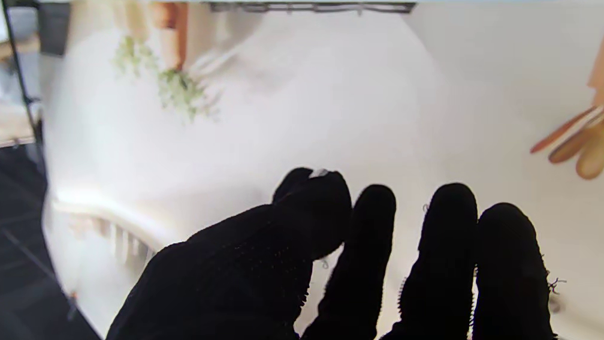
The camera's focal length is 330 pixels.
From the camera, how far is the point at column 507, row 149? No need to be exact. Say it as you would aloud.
Three hundred fifty millimetres

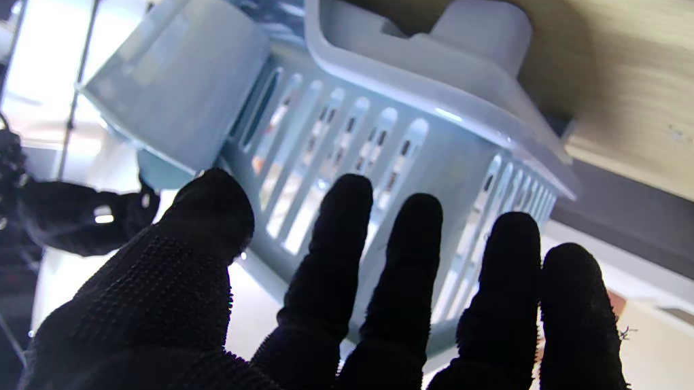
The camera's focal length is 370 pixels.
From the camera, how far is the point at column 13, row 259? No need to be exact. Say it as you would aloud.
Three thousand three hundred thirty-one millimetres

